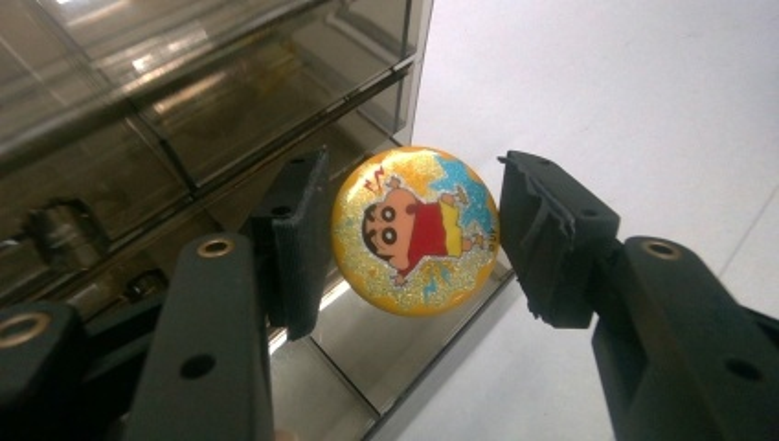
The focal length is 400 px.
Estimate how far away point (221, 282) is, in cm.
6.7
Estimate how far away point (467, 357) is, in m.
0.149
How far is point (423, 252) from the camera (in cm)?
10.3
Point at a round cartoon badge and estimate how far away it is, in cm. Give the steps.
Position in the image: (414, 212)
Opposite edges: (416, 147), (416, 315)
Apparent size = 315 - 147 = 168 px
True size ≈ 4.4 cm
Depth = focal length × true size / apparent size = 400 × 4.4 / 168 = 10.5 cm
